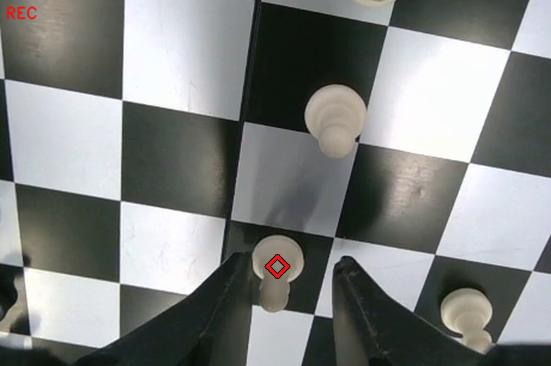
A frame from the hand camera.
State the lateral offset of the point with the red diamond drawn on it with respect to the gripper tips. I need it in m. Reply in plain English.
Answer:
Relative to the jaws, the side-to-side position of the point with the red diamond drawn on it is 0.003 meters to the left.
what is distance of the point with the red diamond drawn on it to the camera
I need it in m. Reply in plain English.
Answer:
The camera sees the point with the red diamond drawn on it at a depth of 0.152 meters.
